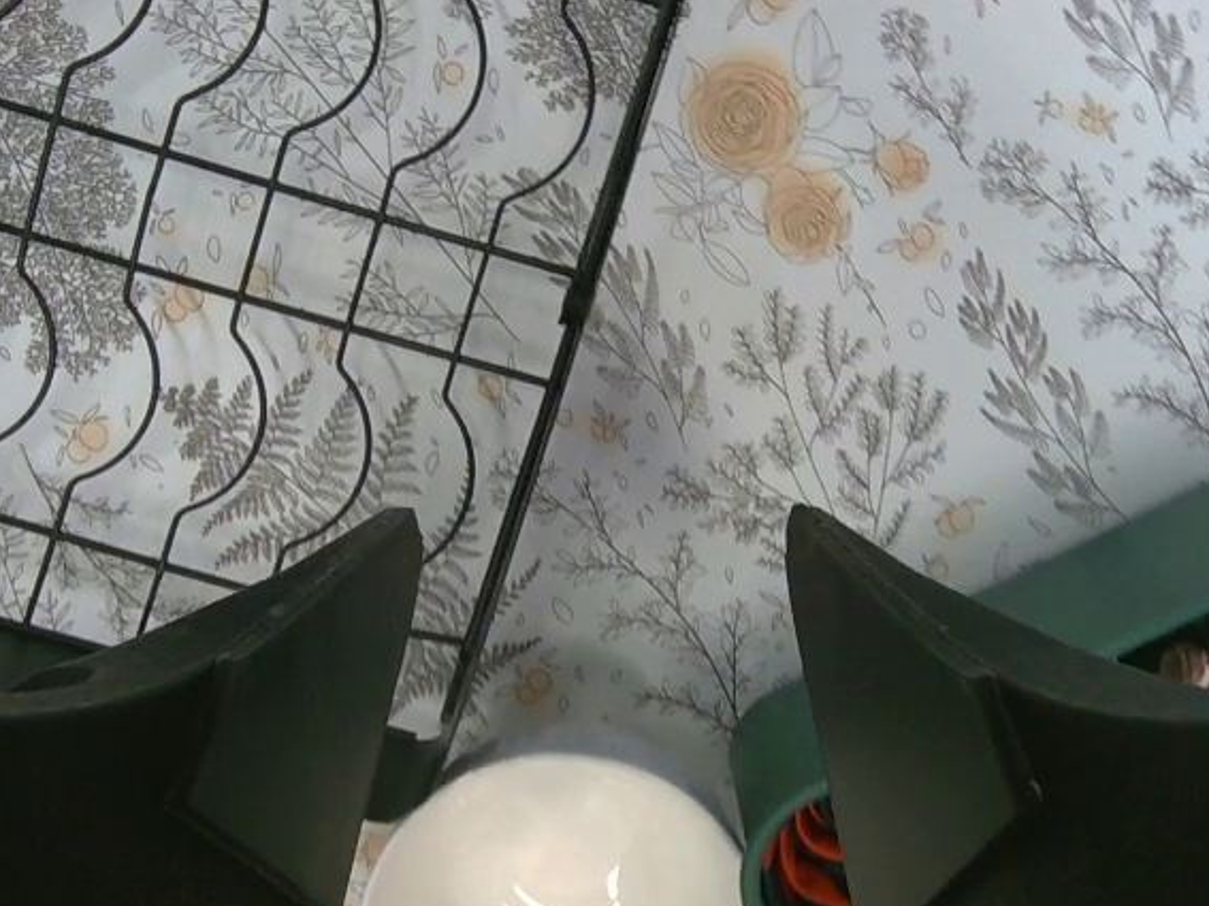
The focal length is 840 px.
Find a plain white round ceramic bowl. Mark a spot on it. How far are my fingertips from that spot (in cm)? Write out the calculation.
Where the fingertips would meet: pixel (600, 526), depth ≈ 14.9 cm
Plain white round ceramic bowl: pixel (538, 836), depth ≈ 30.1 cm
Ahead = object depth - fingertip depth = 30.1 - 14.9 = 15.2 cm
Right of the fingertips ≈ -2.4 cm
Down from the fingertips ≈ 13.2 cm
Straight-line distance = sqrt(ahead^2 + right^2 + down^2) = sqrt(15.2^2 + (-2.4)^2 + 13.2^2) = 20.3 cm
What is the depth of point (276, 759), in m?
0.09
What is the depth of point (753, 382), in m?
0.29
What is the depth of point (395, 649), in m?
0.13
